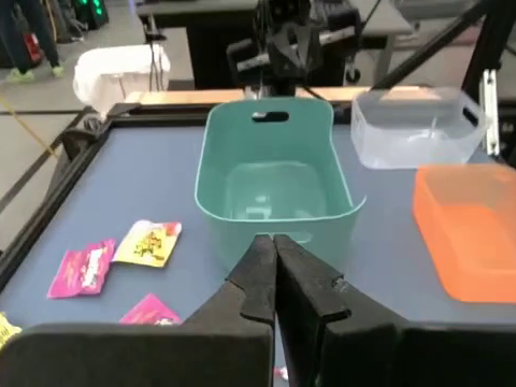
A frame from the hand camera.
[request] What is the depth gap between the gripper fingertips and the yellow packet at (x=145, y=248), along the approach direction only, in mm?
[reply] It's 329 mm.
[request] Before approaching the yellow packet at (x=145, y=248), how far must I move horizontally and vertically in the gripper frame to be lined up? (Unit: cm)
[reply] Shift 14.1 cm left and 17.4 cm down.
